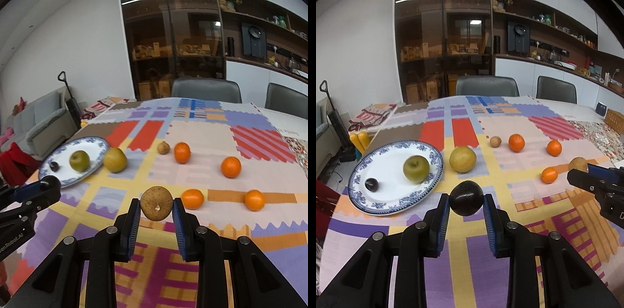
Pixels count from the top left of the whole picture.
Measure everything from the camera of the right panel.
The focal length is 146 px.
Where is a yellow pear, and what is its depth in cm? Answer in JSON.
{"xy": [462, 159], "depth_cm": 25.6}
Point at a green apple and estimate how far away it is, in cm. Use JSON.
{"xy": [416, 169], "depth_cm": 23.0}
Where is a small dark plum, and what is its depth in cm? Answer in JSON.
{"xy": [371, 184], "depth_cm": 22.6}
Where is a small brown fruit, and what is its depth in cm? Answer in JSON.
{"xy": [495, 141], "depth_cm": 33.0}
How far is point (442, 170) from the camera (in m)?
0.264
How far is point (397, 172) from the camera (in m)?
0.276
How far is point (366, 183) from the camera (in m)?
0.223
